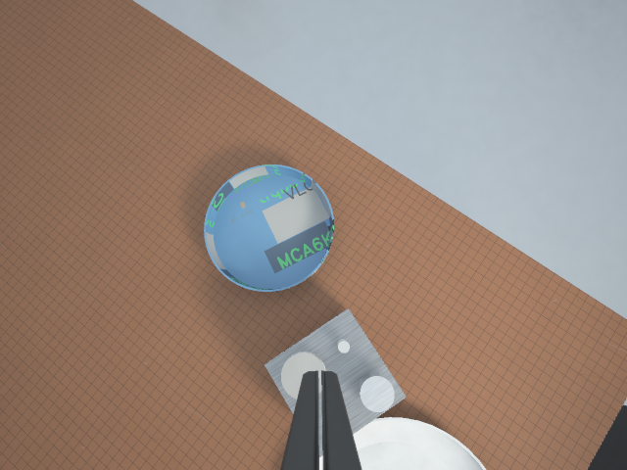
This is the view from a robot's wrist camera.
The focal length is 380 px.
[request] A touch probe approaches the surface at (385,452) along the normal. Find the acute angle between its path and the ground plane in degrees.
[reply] Approximately 90°.
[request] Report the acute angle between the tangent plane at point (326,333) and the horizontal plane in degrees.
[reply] Approximately 0°.
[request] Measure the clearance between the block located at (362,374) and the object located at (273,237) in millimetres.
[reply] Approximately 51 millimetres.
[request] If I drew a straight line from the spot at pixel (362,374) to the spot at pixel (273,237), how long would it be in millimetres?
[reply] Approximately 183 millimetres.
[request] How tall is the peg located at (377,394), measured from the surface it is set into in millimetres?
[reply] Approximately 20 millimetres.
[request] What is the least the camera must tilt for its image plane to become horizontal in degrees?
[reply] Approximately 13°.
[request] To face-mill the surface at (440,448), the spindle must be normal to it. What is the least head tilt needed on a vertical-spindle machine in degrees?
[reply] Approximately 22°.
